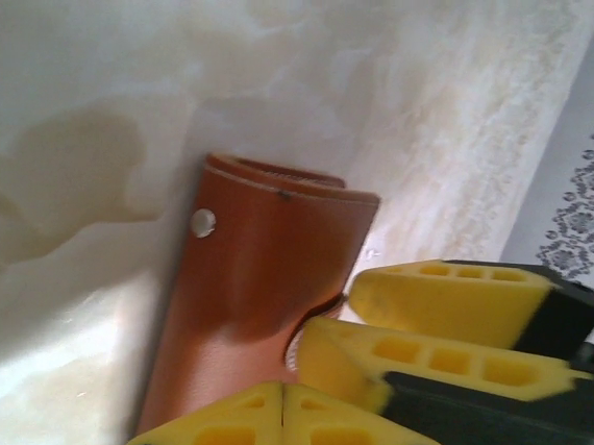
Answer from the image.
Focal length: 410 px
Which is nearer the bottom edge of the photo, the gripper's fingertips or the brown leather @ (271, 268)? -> the gripper's fingertips
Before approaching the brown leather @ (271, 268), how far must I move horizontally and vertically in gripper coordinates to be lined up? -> left by 3 mm / up by 22 mm
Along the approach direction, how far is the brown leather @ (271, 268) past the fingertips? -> 24 mm
